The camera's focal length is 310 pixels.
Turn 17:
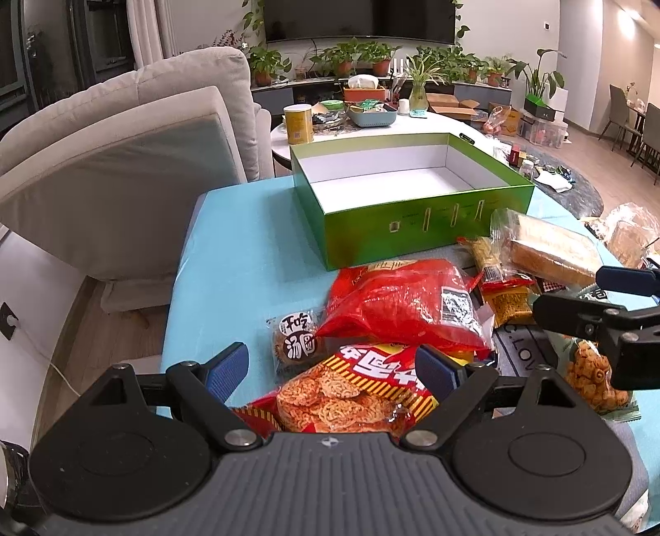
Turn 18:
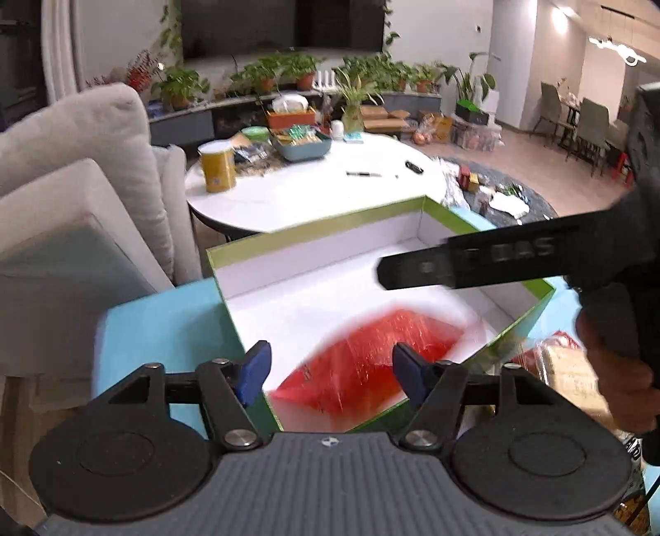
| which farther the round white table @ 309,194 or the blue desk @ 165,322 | the round white table |
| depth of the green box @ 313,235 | 12.9 inches |
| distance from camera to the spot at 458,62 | 94.8 inches |
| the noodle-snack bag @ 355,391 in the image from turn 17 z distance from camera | 6.4 inches |
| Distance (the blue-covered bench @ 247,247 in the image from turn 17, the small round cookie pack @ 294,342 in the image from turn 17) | 6.7 inches |
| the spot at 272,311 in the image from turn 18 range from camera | 12.3 inches |
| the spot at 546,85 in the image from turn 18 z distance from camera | 109.0 inches |
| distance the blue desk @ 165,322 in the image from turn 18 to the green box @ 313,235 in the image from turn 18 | 7.3 inches |
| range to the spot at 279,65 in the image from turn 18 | 72.0 inches |
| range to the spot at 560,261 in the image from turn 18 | 3.1 inches |
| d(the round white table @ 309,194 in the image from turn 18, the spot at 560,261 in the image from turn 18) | 26.8 inches |
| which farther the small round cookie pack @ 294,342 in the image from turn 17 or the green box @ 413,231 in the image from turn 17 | the green box |
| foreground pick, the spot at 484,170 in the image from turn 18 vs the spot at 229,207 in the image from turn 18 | the spot at 229,207 in the image from turn 18 |
